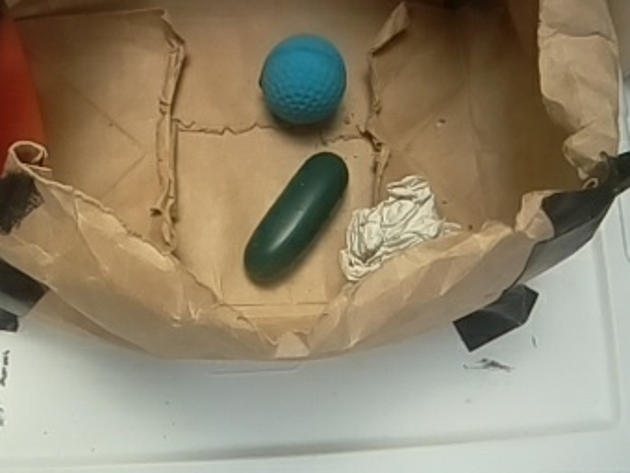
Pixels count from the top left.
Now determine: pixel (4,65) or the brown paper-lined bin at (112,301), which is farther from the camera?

Pixel (4,65)

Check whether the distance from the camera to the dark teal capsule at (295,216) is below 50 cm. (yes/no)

Yes

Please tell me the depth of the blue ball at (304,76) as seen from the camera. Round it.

30 cm

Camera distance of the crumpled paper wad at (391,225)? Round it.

28 cm

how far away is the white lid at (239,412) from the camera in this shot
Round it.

29 cm

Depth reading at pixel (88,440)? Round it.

27 cm

